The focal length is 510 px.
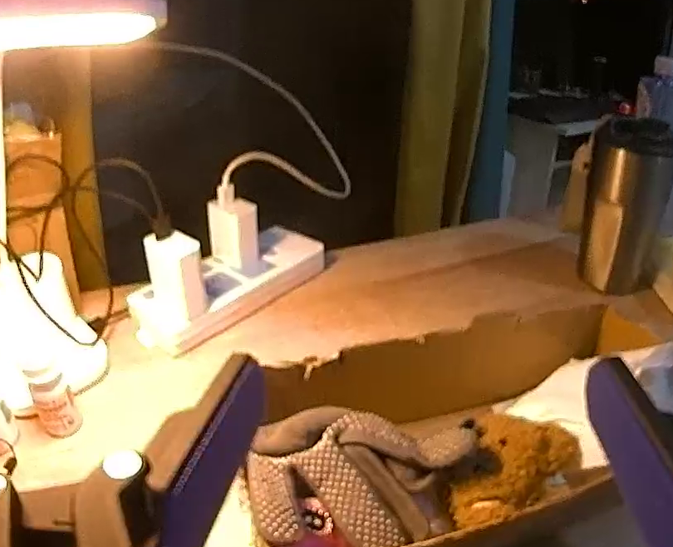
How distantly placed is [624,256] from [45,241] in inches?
20.63

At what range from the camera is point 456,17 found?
86.2cm

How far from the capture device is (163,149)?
68.4cm

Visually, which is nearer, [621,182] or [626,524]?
[626,524]

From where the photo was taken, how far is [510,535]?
211 mm

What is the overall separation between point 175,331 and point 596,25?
70.49 inches

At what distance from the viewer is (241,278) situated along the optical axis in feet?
1.462

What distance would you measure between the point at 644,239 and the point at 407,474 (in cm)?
34.8

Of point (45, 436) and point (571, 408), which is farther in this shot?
point (45, 436)

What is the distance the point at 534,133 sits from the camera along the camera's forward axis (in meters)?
1.159

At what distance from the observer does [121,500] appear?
0.073 m

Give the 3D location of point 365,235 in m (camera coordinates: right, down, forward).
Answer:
(0.064, -0.082, 1.101)

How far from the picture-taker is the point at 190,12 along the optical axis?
0.694 metres

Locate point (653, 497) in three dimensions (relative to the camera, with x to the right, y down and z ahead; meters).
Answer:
(0.053, 0.041, 0.071)

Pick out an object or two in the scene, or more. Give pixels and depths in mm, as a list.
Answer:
- white power strip (226,286): 431 mm
- lit desk lamp (27,28): 189 mm
- brown plush bear (517,460): 226 mm
- grey dotted glove (334,469): 227 mm
- steel tumbler (625,211): 410 mm

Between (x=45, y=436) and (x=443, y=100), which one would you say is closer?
(x=45, y=436)

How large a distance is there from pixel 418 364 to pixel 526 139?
41.40 inches

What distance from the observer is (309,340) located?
0.413 meters
